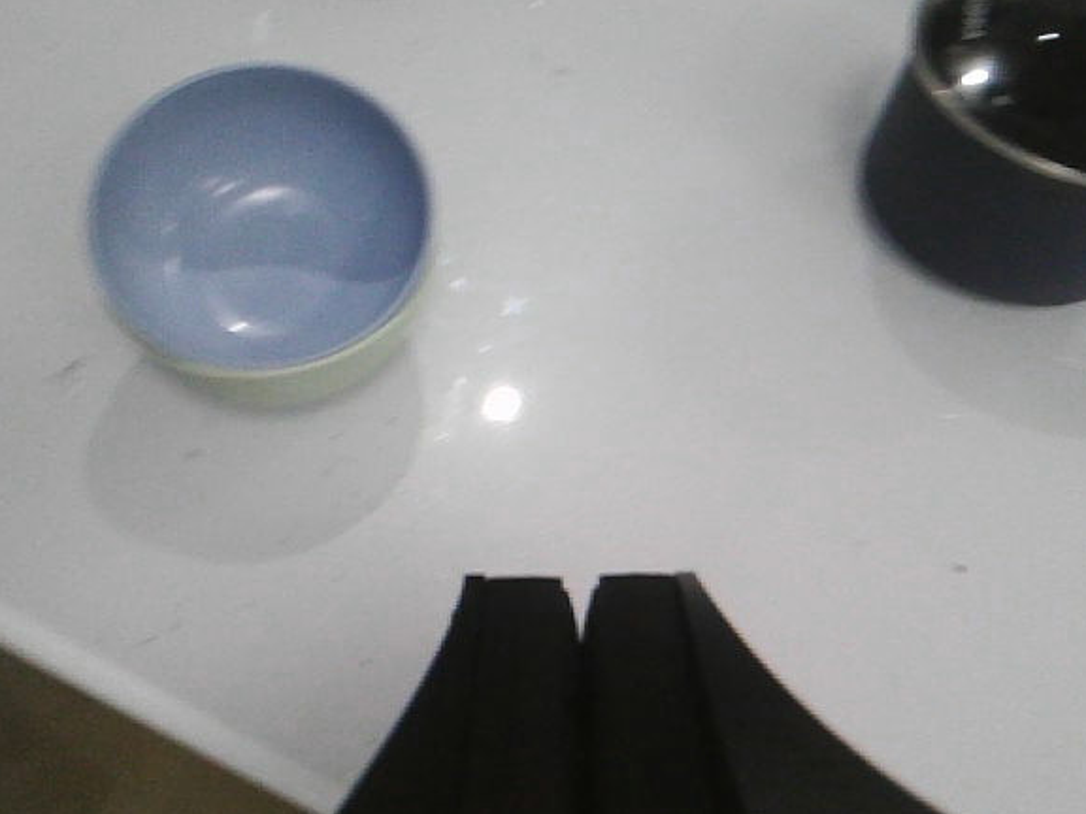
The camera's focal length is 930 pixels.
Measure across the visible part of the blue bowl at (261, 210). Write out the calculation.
Physical size ≈ 13.2 cm
Edges: (91, 222), (428, 222)
Apparent size = 428 - 91 = 337 px
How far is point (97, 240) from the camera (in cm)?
36.7
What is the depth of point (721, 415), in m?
0.439
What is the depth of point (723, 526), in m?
0.407
